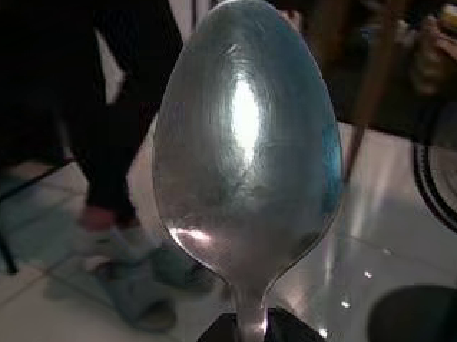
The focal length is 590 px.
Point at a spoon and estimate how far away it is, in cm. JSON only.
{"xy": [245, 155], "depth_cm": 11.6}
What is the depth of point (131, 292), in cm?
125.0
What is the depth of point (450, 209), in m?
0.948
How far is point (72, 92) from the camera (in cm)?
112.3
